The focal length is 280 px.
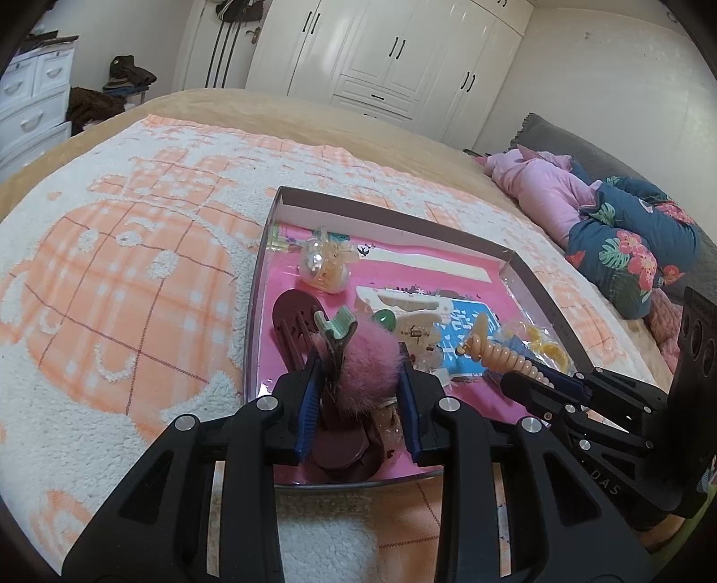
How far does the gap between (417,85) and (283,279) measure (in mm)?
2688

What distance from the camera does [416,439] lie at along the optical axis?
6.6cm

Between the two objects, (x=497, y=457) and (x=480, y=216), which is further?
(x=480, y=216)

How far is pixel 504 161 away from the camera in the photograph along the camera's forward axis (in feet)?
3.416

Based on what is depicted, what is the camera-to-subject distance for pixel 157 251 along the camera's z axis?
6.48 inches

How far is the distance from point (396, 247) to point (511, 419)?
0.641 ft

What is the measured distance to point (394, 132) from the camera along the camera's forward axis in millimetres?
1085

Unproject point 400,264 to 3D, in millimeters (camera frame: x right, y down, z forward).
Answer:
(40, -20, 262)

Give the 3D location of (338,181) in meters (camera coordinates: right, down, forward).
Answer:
(-0.027, -0.145, 0.367)

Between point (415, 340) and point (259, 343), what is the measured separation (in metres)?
0.094

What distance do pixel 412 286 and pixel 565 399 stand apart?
0.528 ft

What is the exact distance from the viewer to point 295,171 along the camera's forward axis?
0.347 m

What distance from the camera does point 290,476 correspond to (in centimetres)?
8.0

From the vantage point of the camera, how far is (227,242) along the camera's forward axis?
0.201m

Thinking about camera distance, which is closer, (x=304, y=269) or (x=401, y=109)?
(x=304, y=269)

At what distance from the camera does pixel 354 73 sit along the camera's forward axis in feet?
6.250

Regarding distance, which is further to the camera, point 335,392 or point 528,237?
point 528,237

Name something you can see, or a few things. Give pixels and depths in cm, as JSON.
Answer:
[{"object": "dark red clip", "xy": [294, 321], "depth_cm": 15.2}, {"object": "pink fluffy hair clip", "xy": [365, 363], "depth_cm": 9.5}, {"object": "shallow tray", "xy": [395, 226], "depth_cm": 27.4}]
